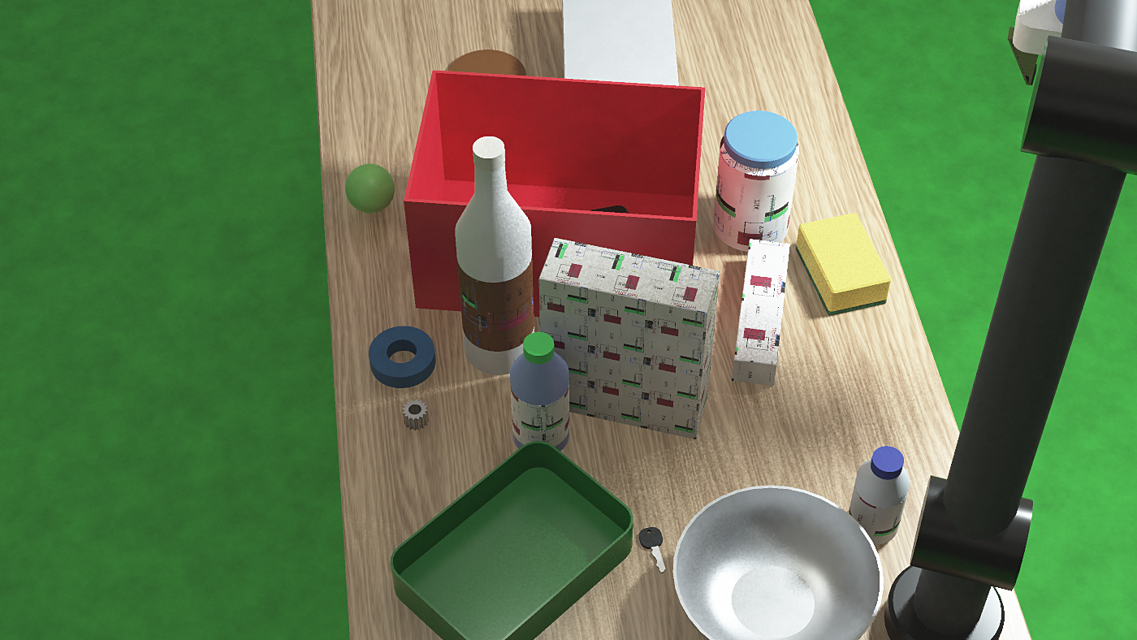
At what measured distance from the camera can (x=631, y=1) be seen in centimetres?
212.3

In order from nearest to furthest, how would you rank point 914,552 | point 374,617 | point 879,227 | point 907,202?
point 914,552 < point 374,617 < point 879,227 < point 907,202

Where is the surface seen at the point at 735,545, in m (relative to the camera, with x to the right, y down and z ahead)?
(0.163, 0.220, 1.675)

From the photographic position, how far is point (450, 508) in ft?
5.475

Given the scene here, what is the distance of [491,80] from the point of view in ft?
6.176

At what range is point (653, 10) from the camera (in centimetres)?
211.1

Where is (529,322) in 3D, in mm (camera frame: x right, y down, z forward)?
(-41, 2, 1791)

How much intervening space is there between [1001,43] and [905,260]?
0.624 m

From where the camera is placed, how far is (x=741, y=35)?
2.177 metres

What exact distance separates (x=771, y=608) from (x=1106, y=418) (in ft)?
4.322

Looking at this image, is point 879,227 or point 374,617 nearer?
point 374,617

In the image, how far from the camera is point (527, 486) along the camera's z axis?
1.732m

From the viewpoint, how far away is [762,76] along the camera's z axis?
212.7cm

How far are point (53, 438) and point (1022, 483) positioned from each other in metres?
1.785

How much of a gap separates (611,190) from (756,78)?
269 millimetres

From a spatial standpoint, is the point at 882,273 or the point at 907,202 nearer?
the point at 882,273

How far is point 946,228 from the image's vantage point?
3034 mm

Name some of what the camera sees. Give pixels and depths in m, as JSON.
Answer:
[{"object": "bottle", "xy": [880, 494], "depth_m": 1.629}]
